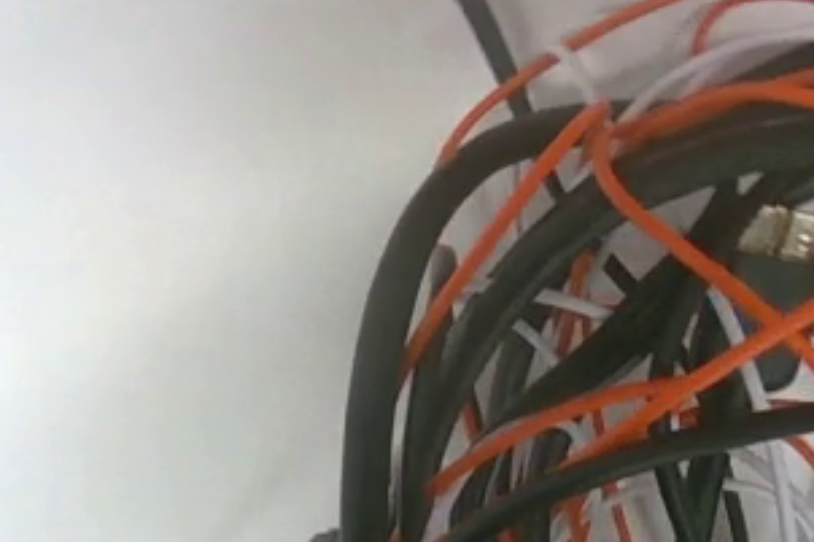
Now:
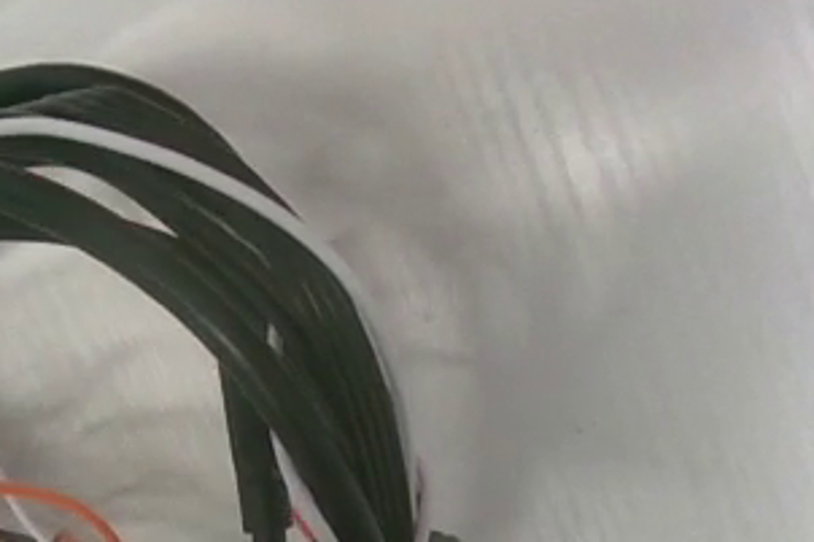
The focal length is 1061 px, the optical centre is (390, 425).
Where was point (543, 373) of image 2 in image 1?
hidden
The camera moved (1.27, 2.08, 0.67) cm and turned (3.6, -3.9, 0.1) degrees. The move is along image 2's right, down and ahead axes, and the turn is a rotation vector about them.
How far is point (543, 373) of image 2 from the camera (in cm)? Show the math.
Match in image 1: hidden, so can't triangulate
Estimated depth: about 19.8 cm
